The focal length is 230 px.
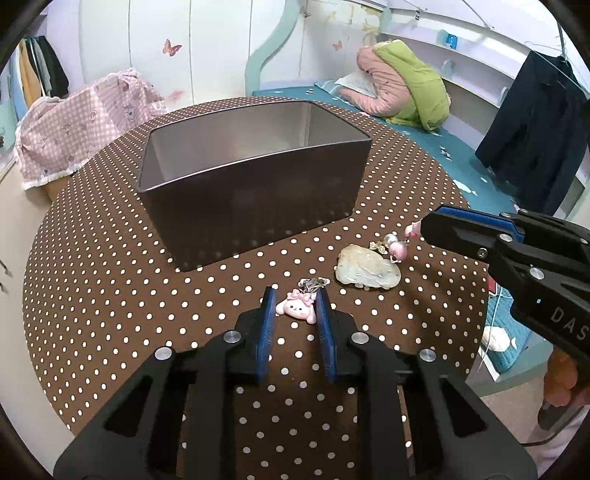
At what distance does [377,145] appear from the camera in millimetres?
272

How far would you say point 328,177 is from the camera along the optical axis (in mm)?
131

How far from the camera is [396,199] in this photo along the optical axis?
197 mm

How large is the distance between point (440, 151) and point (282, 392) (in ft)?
4.152

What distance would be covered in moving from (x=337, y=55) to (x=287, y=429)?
1.996 meters

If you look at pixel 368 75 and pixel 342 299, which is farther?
pixel 368 75

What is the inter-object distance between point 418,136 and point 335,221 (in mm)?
1215

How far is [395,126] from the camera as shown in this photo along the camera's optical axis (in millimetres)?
1086

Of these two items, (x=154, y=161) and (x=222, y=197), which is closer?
(x=222, y=197)

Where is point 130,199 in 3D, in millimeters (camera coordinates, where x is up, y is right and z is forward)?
(39, -166, 183)

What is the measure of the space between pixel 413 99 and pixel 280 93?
0.853 metres

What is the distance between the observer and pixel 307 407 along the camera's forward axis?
0.090 meters

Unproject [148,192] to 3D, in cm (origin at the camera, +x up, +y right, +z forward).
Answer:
(2.1, -6.7, 8.7)

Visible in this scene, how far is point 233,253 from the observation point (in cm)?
14.5

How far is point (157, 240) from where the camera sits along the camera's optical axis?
0.153 meters

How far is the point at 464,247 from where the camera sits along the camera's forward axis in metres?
0.084
